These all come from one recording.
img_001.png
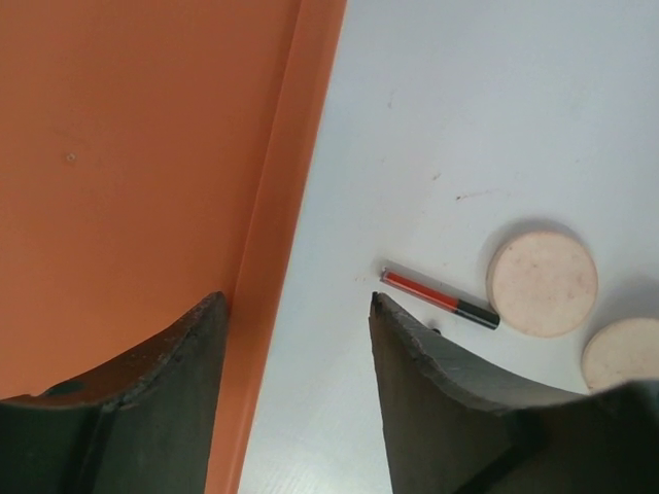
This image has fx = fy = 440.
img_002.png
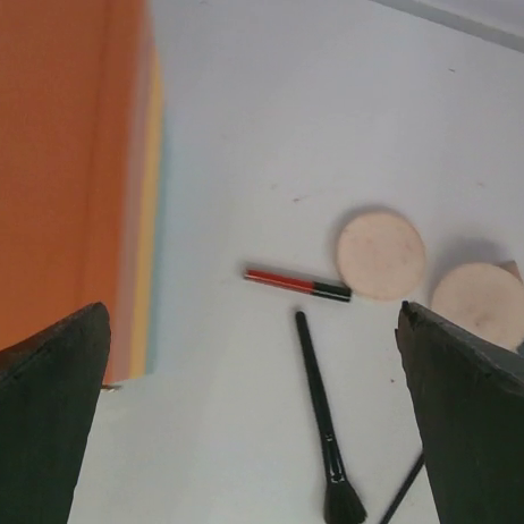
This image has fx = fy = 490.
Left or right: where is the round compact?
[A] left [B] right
B
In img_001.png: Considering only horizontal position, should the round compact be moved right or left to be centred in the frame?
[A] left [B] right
A
